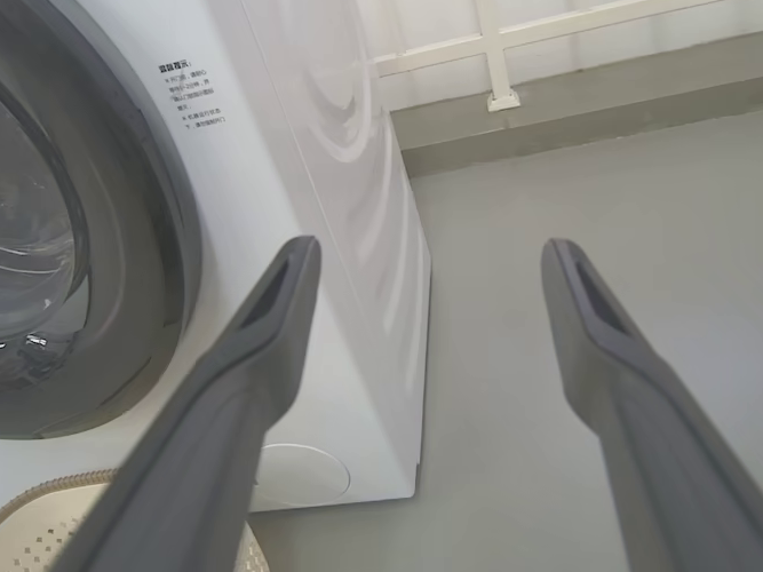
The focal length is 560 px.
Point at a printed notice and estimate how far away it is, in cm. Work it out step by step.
Location: (183, 76)
Opposite edges: (179, 60), (207, 127)
Span in the image = √((207 - 179)² + (127 - 60)²) = 73 px
Physical span ≈ 4.6 cm
Depth = focal length × physical span / span in the image = 560 × 4.6 / 73 = 35.3 cm
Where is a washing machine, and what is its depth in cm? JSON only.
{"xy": [31, 104], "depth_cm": 36.5}
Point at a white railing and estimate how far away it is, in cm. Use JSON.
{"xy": [555, 28], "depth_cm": 125.5}
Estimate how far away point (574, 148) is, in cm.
122.4
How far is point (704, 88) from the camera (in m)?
1.140
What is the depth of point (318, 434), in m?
0.540
